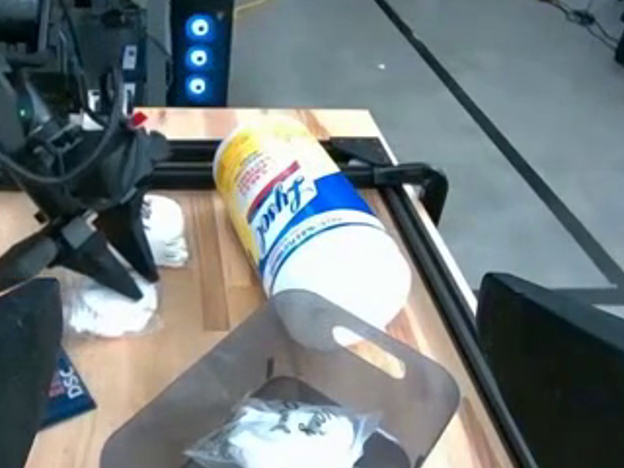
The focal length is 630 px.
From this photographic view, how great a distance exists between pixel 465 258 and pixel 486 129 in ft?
3.17

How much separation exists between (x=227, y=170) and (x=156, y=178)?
110mm

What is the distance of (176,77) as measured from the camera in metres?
2.32

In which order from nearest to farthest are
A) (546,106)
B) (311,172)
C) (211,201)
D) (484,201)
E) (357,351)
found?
1. (357,351)
2. (311,172)
3. (211,201)
4. (484,201)
5. (546,106)

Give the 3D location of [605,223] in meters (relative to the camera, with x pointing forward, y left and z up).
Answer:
(2.375, -1.012, 0.042)

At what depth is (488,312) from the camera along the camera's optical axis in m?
0.11

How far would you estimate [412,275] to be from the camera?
0.61 meters

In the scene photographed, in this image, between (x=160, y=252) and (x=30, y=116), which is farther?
(x=160, y=252)

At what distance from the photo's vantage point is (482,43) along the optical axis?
12.235 feet

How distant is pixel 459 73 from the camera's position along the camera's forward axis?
3343 millimetres

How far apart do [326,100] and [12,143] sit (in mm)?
2616

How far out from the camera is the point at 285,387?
0.49 meters

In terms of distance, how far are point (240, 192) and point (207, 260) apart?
3.01 inches

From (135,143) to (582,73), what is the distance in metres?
3.54

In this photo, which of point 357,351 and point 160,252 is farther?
point 160,252

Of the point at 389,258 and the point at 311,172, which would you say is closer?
the point at 389,258

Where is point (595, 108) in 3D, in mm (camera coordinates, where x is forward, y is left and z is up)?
(3179, -1325, 601)

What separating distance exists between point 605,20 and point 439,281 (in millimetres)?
4357

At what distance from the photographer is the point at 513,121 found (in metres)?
2.95

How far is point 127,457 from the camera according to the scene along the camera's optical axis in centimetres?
36.2

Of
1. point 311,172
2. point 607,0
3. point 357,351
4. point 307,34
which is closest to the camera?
point 357,351

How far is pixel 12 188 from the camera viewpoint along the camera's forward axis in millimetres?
636

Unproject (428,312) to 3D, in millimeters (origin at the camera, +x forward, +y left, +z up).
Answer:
(581, -99, -68)
